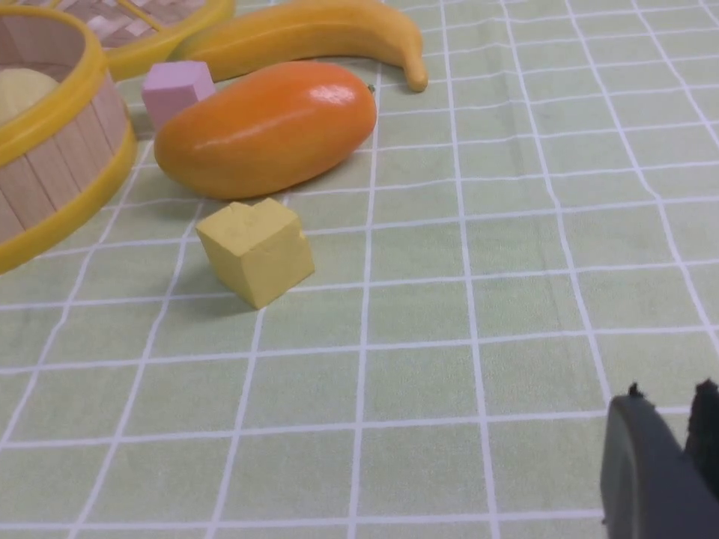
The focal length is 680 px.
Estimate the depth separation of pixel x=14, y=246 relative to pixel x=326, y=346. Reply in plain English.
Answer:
About 2.5 inches further away.
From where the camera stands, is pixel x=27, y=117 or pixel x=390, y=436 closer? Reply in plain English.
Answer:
Going with pixel x=390, y=436.
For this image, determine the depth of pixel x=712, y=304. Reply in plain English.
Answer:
Roughly 11.4 inches from the viewpoint.
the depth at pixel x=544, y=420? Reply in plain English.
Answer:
Roughly 10.2 inches.
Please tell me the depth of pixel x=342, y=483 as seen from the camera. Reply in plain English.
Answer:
Its depth is about 9.8 inches.
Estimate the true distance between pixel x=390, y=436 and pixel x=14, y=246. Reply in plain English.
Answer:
9.1 inches
